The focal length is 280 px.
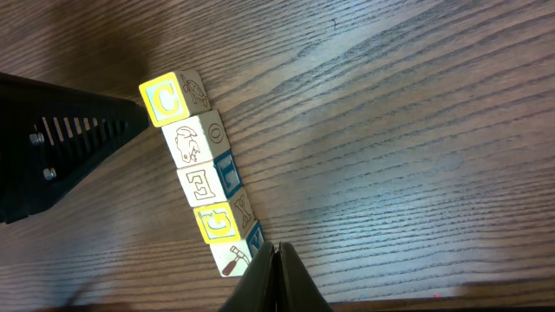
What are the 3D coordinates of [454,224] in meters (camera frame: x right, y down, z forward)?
(0.120, 0.047, 0.186)

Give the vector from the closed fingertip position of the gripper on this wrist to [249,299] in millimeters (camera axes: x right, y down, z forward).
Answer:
(-5, -5, -36)

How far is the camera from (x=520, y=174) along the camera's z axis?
167mm

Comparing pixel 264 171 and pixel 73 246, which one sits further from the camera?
pixel 73 246

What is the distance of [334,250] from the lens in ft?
0.704

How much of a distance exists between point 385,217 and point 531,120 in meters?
0.101

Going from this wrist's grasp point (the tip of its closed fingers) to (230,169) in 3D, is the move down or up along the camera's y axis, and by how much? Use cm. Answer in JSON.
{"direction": "up", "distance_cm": 2.4}

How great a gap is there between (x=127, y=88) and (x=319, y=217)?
0.590 ft

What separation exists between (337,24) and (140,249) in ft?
0.849

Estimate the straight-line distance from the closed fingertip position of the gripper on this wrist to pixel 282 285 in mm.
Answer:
28

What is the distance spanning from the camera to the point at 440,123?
0.171 m

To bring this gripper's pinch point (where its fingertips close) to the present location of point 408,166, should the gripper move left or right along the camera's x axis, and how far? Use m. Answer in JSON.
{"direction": "right", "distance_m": 0.088}

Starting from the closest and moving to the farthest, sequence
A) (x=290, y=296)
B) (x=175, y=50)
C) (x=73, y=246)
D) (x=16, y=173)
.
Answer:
(x=290, y=296)
(x=16, y=173)
(x=175, y=50)
(x=73, y=246)

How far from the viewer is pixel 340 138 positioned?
19.0 cm

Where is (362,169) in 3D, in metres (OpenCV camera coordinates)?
(0.059, 0.010, 0.192)

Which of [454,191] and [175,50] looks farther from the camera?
[175,50]

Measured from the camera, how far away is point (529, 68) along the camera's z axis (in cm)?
15.2

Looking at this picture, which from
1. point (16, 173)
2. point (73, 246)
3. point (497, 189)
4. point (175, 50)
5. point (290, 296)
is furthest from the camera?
point (73, 246)

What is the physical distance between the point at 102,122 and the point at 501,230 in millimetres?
261

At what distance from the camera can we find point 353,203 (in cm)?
20.0

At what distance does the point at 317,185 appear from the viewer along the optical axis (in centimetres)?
20.3

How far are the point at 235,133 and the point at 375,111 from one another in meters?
0.099

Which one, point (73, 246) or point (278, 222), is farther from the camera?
point (73, 246)

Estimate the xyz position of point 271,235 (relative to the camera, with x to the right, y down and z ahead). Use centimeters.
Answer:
(-0.3, 6.4, 22.5)

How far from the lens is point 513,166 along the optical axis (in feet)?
0.549

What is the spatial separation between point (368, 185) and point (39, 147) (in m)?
0.191

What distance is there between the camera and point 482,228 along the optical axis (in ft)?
0.596
